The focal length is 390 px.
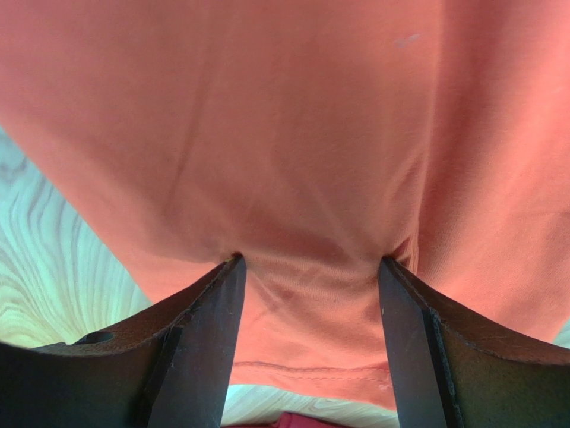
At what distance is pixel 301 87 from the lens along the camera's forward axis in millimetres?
102

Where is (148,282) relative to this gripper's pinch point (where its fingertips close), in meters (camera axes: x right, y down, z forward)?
(-0.071, 0.010, 0.027)

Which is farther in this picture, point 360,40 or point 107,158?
point 107,158

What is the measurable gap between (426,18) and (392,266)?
2.92 inches

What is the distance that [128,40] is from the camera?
0.099m

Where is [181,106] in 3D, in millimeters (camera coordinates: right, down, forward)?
(-29, -30, 110)

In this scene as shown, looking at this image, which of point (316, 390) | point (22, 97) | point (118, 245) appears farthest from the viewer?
point (316, 390)

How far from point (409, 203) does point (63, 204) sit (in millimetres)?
125

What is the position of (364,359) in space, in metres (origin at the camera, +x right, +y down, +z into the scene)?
(0.041, 0.074, 0.192)

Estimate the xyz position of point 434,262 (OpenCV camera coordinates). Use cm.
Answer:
(5.5, 1.8, 13.8)

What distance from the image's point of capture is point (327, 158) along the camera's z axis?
11.5 cm

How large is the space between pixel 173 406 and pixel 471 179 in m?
0.098

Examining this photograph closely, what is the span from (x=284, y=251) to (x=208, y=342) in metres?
0.052

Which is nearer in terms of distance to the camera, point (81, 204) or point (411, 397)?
point (411, 397)

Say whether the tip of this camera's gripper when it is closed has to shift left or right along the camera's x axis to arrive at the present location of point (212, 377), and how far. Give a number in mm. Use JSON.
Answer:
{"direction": "left", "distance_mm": 30}

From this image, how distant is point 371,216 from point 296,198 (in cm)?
2.6

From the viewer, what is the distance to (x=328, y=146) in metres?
0.112

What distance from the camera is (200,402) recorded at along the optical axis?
0.092m

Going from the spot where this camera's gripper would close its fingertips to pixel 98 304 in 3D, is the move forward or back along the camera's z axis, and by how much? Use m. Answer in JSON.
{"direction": "forward", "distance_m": 0.058}

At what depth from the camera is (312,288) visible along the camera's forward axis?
6.05 inches

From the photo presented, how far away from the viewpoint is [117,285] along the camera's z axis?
0.190 metres

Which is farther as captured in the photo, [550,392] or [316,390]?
[316,390]

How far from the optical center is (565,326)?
0.170 m

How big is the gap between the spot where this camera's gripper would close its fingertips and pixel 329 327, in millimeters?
37

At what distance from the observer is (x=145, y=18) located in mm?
95

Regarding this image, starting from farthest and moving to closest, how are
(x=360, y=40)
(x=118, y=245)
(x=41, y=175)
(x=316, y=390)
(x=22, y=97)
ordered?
(x=316, y=390) → (x=118, y=245) → (x=41, y=175) → (x=22, y=97) → (x=360, y=40)

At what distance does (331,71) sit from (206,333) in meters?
0.073
